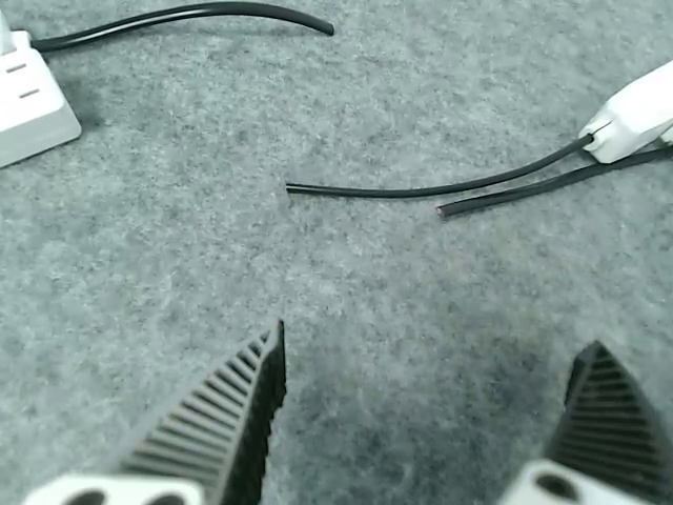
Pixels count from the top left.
the spot at pixel <603, 103> vs the white socket seen at <27, 101> nearer:
the white socket seen at <27, 101>
farther from viewpoint the spot at pixel <492, 415> vs the spot at pixel <554, 37>:
the spot at pixel <554, 37>
the spot at pixel <171, 250> camera range:
172 millimeters
measured distance the spot at pixel <160, 175> to the white socket seen at <27, 101>:
50 millimeters
